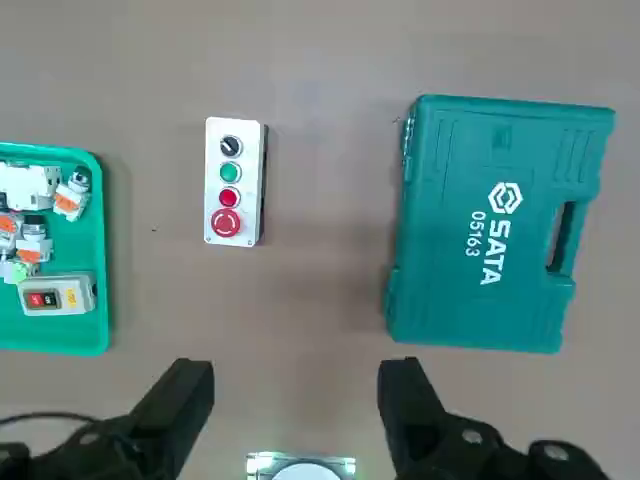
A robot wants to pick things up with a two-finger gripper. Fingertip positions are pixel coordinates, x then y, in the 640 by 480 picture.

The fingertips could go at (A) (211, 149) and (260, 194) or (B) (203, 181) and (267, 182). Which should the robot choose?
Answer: B

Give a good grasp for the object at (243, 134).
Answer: [[203, 179], [267, 186]]

